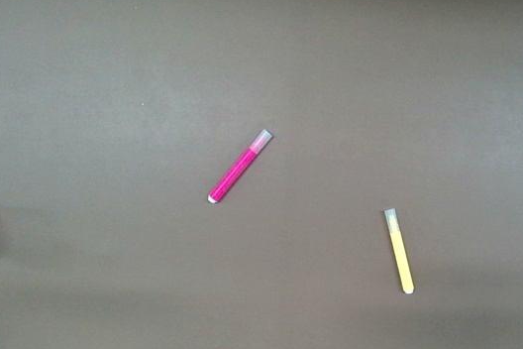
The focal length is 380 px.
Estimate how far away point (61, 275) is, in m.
0.593
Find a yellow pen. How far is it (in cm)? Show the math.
Position in the image: (390, 213)
Edge pixels: (389, 209), (409, 293)
Size in pixels = √((409 − 389)² + (293 − 209)²) = 86 px
Physical size ≈ 13.2 cm
Distance from the camera = focal length × physical size / size in pixels = 380 × 13.2 / 86 = 58.3 cm
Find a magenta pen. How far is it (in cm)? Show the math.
Position in the image: (249, 155)
Edge pixels: (210, 201), (268, 132)
Size in pixels = √((268 − 210)² + (201 − 132)²) = 90 px
Physical size ≈ 13.3 cm
Distance from the camera = focal length × physical size / size in pixels = 380 × 13.3 / 90 = 56.2 cm
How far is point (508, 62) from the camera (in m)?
0.548
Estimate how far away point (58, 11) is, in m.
0.545
